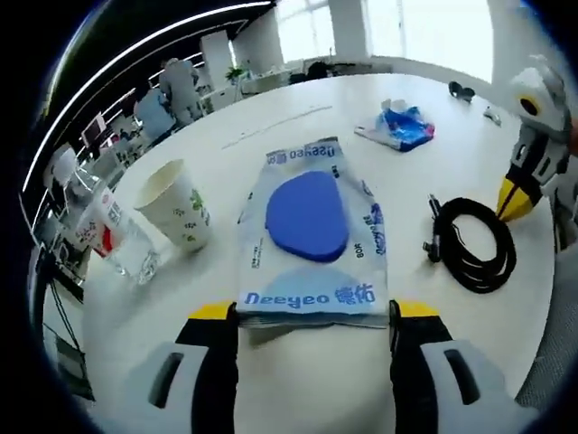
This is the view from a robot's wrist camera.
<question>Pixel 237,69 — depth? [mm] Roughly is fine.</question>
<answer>approx. 2363 mm</answer>
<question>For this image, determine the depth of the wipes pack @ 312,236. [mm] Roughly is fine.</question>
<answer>approx. 154 mm</answer>
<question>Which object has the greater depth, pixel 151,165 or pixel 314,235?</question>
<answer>pixel 151,165</answer>
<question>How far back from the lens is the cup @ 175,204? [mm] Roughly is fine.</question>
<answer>approx. 136 mm</answer>
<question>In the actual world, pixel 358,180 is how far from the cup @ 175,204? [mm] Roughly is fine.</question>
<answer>approx. 193 mm</answer>
